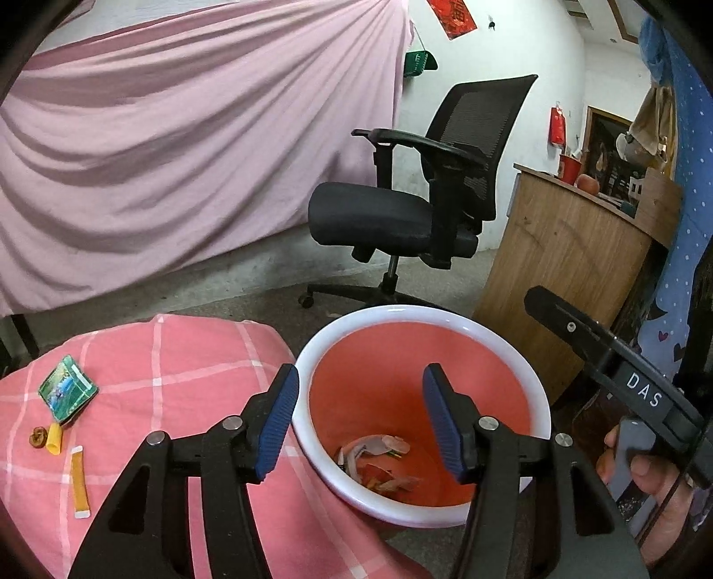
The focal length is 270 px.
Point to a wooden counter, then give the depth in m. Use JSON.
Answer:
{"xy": [566, 263], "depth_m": 0.530}

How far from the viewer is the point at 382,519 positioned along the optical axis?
0.486ft

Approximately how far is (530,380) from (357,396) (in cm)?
23.9

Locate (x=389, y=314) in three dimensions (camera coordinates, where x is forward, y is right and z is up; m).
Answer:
(0.355, 0.041, -0.018)

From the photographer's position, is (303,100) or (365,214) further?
(303,100)

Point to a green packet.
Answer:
(67, 388)

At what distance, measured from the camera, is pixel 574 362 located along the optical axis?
1.838 feet

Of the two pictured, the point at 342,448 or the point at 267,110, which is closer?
the point at 342,448

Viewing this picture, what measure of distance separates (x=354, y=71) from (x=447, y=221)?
0.78 metres

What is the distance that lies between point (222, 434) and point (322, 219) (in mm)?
564

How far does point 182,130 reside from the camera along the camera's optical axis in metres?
0.60

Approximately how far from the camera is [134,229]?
656mm

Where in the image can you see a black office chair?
[415, 205]

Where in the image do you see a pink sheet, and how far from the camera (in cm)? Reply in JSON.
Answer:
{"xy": [178, 147], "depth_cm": 62.9}

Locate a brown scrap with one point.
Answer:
[38,438]

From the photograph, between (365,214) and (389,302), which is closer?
(365,214)

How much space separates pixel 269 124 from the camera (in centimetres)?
76.6

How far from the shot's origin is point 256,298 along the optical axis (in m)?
1.13

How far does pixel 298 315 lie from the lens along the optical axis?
3.531 feet

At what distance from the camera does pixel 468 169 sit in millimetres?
453

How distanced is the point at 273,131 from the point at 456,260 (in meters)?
1.36

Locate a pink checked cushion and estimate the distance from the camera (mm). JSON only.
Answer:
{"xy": [178, 356], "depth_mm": 225}

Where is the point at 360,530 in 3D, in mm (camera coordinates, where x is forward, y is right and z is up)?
(141, 2, -161)
